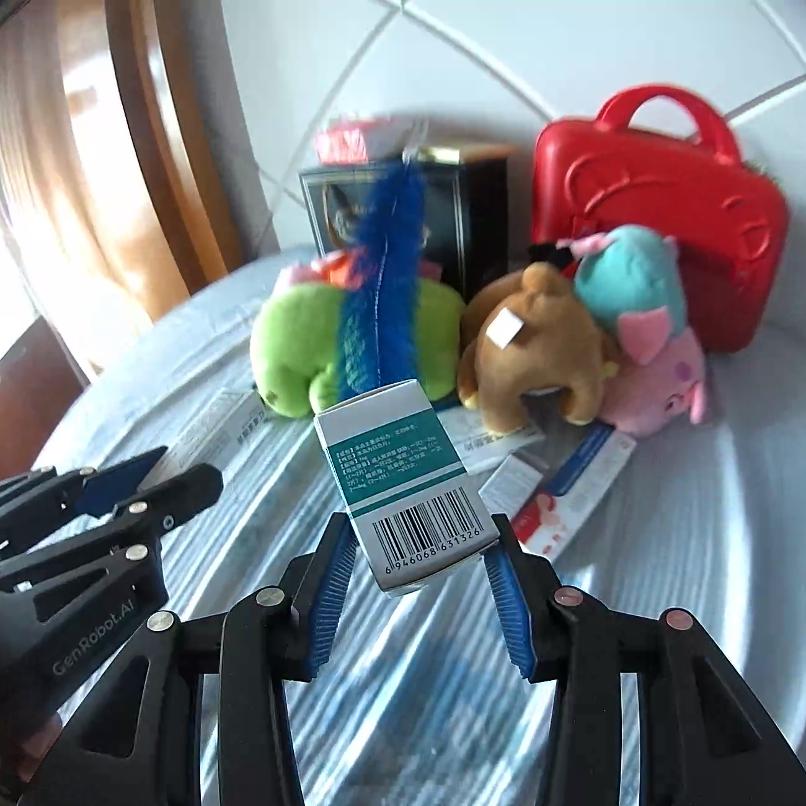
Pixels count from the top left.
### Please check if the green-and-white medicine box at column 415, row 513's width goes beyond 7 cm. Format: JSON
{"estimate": false}

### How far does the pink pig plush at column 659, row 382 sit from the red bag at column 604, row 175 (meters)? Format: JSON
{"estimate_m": 0.202}

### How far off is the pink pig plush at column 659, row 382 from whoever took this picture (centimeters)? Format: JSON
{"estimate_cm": 26.6}

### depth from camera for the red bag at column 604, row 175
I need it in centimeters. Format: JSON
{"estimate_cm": 27.4}

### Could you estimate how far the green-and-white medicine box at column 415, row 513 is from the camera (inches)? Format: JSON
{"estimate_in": 3.9}

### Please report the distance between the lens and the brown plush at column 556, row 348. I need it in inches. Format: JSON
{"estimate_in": 9.2}

